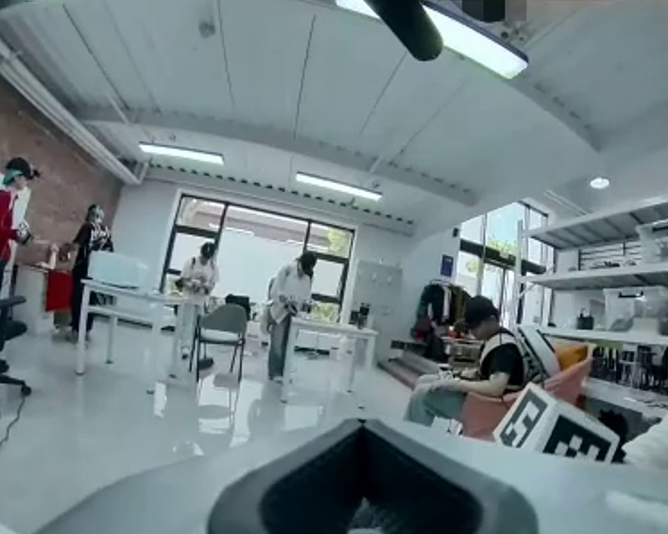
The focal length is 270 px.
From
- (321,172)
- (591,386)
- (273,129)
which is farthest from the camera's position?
(321,172)

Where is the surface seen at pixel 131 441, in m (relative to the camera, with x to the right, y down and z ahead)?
(-1.189, 0.974, 1.204)

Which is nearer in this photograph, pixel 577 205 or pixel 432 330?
pixel 432 330

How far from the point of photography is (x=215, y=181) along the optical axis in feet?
16.06

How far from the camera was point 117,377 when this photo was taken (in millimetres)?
2003

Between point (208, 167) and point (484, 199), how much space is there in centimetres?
463.4

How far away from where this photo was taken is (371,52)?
188.2 cm

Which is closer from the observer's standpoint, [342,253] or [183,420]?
[183,420]

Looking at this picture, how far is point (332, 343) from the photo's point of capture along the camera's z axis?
5.03 meters

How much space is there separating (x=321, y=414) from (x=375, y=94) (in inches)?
117.51

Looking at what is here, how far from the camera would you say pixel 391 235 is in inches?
216.43

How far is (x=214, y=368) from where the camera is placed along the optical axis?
9.657 feet

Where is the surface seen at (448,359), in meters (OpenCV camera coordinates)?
(1.979, 1.601, 4.291)

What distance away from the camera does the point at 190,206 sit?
488.2 centimetres

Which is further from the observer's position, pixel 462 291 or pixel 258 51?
pixel 462 291

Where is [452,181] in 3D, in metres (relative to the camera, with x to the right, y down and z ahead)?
(1.679, -1.249, 3.621)

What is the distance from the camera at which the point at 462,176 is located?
340.4 centimetres

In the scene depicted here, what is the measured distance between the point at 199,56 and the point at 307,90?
107.5cm

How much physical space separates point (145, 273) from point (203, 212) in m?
2.98

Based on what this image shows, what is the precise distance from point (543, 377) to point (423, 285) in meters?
4.45

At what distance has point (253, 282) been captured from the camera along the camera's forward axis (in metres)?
5.11

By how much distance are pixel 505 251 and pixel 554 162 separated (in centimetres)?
427.3

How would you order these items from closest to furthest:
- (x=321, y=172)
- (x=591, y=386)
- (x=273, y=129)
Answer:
(x=591, y=386) < (x=273, y=129) < (x=321, y=172)
